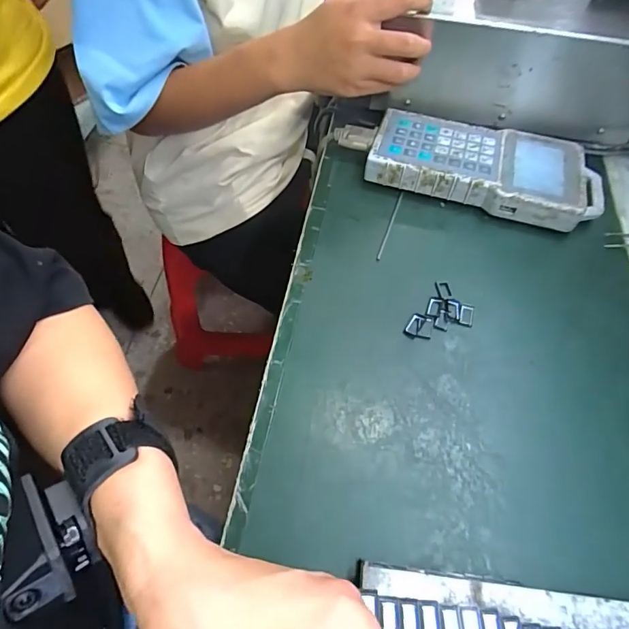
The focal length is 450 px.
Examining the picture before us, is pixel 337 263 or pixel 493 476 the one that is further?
pixel 337 263

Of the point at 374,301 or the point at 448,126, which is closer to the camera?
the point at 374,301

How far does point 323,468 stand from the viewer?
0.31 m

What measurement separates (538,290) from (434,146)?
0.572ft

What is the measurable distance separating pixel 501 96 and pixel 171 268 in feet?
2.33

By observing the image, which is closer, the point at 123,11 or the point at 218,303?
the point at 123,11

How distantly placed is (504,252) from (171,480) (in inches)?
13.43

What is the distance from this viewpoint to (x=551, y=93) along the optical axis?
44.9cm

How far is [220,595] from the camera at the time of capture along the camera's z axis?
0.569 ft

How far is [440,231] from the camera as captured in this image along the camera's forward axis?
425 mm

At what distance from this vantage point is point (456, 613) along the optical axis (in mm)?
247

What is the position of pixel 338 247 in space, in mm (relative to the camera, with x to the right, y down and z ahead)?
(22, -62, 412)

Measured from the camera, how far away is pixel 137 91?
1.605 ft

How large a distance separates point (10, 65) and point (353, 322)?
0.52 metres

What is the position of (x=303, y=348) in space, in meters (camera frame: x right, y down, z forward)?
(-0.009, 0.027, 0.356)

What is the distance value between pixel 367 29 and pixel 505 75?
0.484 feet

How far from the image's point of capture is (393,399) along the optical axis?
13.18 inches

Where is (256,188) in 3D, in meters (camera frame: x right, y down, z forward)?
(-0.082, -0.180, 0.636)

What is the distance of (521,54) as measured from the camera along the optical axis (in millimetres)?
421

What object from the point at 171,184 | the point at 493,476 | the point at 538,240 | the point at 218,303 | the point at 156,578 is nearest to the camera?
the point at 156,578

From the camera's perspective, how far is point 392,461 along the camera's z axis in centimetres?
31.0

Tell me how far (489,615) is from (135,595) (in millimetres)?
190

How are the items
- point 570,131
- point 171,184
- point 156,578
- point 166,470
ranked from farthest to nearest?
point 171,184, point 570,131, point 166,470, point 156,578
